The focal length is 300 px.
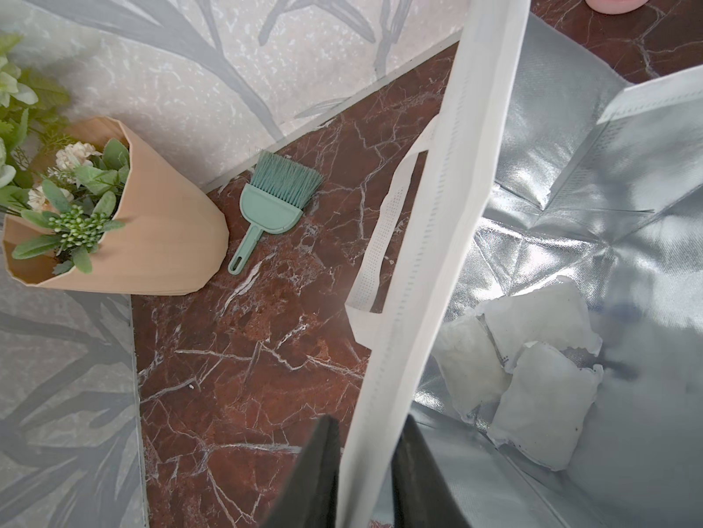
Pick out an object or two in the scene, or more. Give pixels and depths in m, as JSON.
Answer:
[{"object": "small teal hand brush", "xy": [269, 207], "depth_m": 0.477}]

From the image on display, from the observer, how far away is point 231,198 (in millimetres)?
519

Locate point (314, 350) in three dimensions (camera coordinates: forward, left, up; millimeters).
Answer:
(403, 49, -109)

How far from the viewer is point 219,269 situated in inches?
19.06

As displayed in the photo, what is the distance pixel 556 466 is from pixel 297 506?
32.7cm

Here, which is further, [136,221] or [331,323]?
[331,323]

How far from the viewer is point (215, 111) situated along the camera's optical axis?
0.463 meters

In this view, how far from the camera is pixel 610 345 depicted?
0.278 m

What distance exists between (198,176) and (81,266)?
0.982ft

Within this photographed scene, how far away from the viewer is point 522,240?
0.342m

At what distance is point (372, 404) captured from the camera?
85mm

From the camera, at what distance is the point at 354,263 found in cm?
41.5

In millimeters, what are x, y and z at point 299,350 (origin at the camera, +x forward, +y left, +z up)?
(409, 70, -110)

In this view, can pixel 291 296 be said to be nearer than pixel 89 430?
Yes

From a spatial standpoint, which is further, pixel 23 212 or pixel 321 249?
pixel 321 249

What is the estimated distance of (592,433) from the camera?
268 millimetres

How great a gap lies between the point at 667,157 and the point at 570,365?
19.3 centimetres

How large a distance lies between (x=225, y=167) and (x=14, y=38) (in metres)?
0.261
